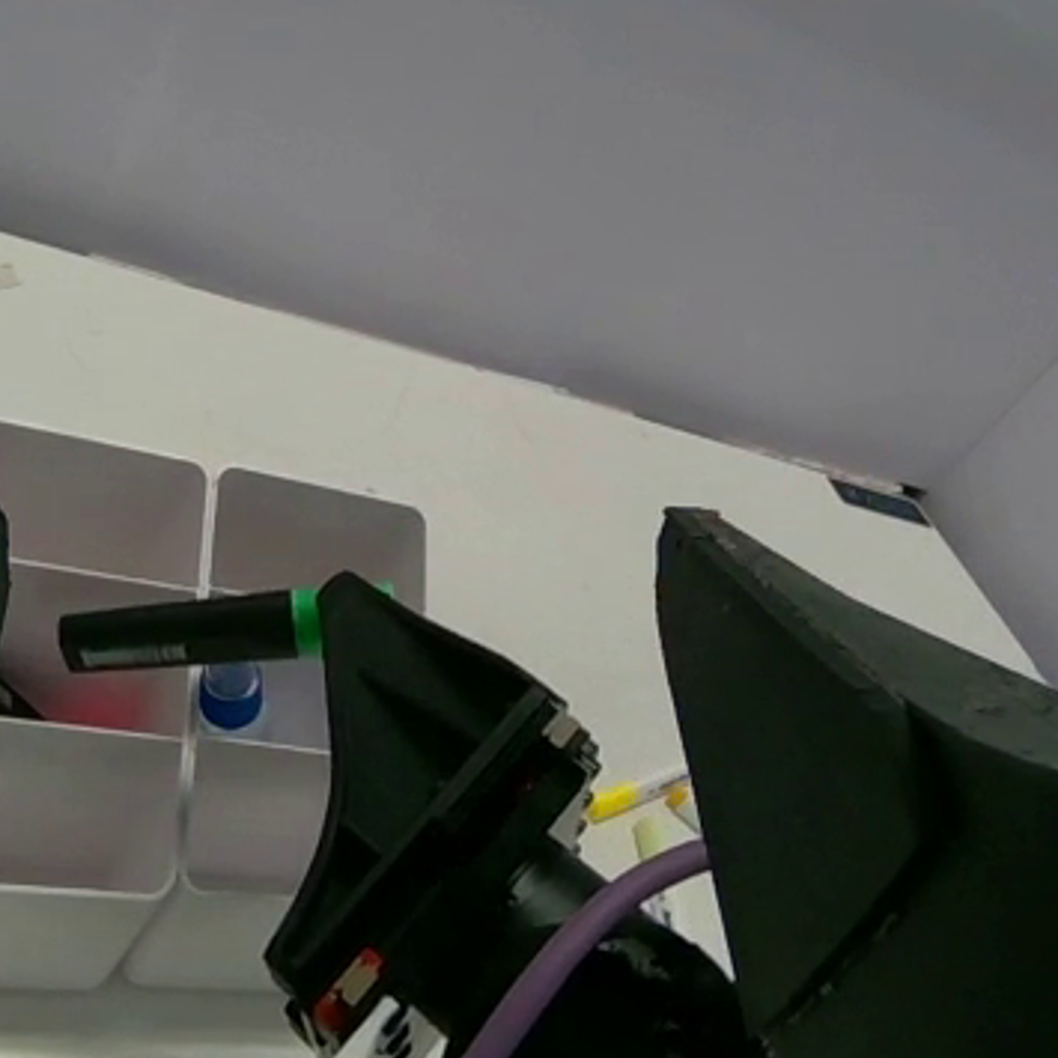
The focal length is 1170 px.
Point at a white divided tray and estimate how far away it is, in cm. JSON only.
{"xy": [129, 835], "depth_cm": 42.8}
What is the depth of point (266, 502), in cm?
47.8
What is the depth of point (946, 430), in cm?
107.5
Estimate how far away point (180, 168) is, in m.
0.79
